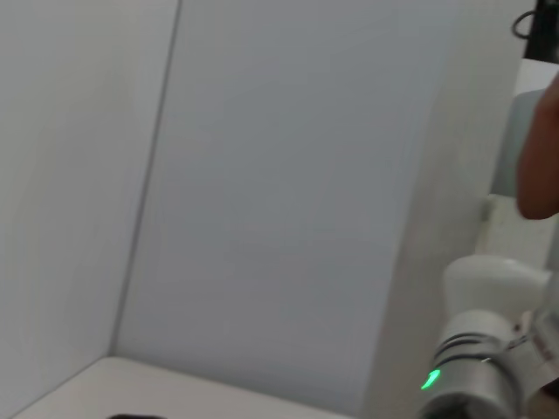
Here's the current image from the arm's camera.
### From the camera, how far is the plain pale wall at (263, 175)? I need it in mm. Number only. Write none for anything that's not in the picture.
774

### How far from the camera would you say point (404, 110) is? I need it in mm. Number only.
737

